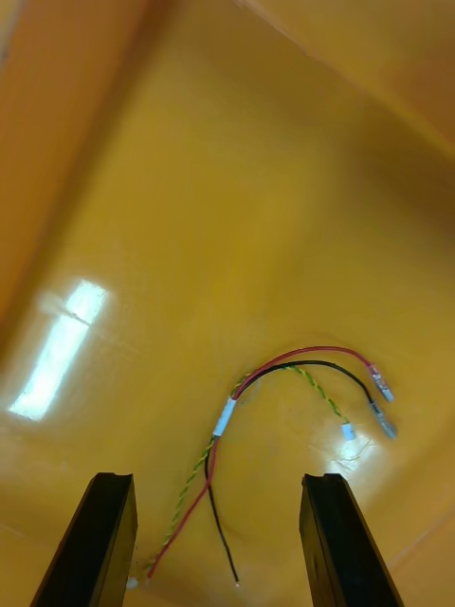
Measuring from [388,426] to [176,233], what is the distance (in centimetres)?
14.6

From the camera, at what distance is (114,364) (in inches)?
7.54

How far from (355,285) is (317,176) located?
0.05 m

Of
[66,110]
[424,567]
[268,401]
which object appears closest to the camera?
[66,110]

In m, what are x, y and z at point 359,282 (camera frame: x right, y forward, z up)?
(0.066, 0.176, 0.010)

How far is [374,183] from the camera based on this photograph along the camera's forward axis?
16.3 cm

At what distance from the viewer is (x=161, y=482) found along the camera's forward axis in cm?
21.1

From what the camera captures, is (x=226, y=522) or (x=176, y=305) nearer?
(x=176, y=305)

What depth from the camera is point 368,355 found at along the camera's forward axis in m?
0.19

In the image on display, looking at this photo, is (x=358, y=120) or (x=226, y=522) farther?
(x=226, y=522)

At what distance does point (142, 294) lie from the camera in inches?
7.10

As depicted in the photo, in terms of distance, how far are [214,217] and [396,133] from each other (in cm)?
8.5

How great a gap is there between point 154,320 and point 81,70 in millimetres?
110

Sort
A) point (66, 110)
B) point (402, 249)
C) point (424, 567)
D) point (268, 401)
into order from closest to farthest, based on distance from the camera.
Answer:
point (66, 110) < point (402, 249) < point (268, 401) < point (424, 567)

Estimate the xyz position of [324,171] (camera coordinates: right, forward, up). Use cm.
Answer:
(4.6, 16.3, 5.8)

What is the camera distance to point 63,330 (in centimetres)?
18.7

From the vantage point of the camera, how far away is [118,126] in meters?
0.16

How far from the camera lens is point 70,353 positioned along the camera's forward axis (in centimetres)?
19.0

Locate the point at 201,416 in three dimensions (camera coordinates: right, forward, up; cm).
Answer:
(-1.0, 19.8, -6.0)

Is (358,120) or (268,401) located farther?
(268,401)

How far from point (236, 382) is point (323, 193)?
0.330 feet

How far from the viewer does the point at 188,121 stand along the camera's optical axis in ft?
0.52

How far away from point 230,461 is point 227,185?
145mm
